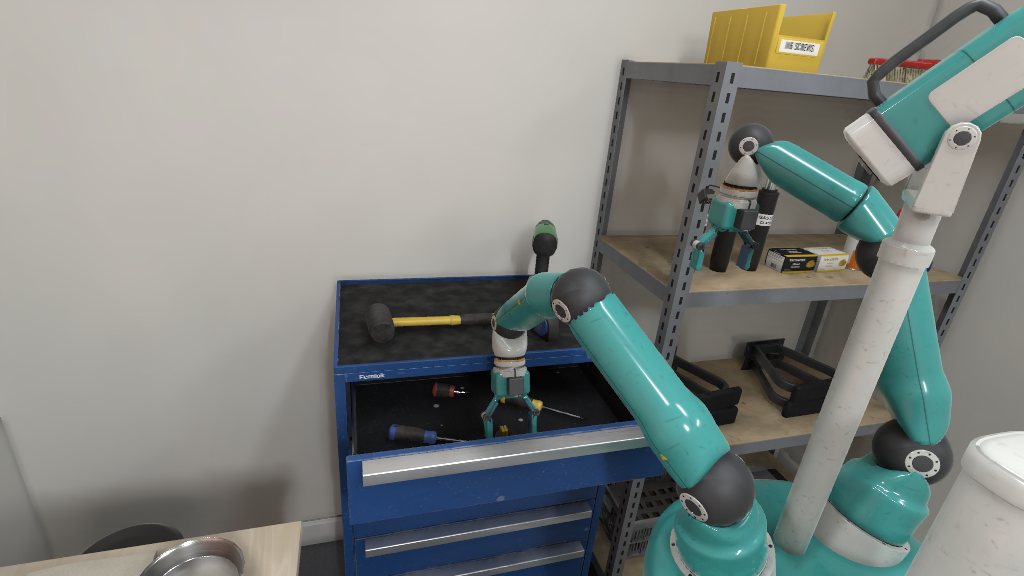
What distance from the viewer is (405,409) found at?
1.207m

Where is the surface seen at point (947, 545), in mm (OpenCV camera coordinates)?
(490, 290, 581)

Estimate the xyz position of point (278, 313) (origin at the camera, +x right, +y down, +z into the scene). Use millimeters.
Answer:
(-647, 71, 1431)

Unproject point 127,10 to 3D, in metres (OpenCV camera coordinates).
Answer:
(-0.808, -0.583, 1.085)

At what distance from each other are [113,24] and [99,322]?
2.334 ft

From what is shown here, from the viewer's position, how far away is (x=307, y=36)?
1.193m

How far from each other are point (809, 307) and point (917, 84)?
1.599 meters

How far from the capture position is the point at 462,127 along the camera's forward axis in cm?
137.2

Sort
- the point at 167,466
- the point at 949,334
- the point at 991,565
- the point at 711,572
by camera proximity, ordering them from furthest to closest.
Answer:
the point at 949,334 → the point at 167,466 → the point at 711,572 → the point at 991,565

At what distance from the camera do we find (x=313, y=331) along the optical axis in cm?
148.1

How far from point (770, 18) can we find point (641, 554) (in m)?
1.574

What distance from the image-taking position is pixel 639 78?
134.0 centimetres

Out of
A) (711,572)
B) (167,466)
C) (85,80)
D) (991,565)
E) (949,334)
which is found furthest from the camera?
(949,334)

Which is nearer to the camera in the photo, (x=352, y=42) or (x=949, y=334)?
(x=352, y=42)

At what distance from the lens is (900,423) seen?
84.6 cm

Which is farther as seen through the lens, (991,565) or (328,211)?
(328,211)

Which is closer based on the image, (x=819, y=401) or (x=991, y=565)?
(x=991, y=565)

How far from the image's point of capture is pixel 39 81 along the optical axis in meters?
1.091

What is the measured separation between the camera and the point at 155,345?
4.503ft

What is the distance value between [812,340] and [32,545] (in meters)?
2.646

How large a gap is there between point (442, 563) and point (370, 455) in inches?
25.36

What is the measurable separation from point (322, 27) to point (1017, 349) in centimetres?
204.6

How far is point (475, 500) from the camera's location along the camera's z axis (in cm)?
97.0
